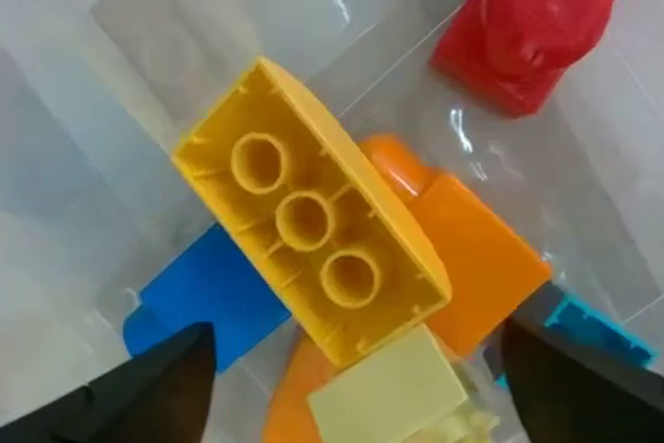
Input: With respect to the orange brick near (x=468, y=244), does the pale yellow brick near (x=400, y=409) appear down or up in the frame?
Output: Down.
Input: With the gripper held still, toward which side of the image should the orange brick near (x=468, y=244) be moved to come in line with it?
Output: Left.
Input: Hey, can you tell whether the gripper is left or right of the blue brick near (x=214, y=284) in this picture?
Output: Right.
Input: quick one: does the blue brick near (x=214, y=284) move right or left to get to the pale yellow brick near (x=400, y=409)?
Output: Right.
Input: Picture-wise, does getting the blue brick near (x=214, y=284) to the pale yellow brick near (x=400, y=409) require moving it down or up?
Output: Down.
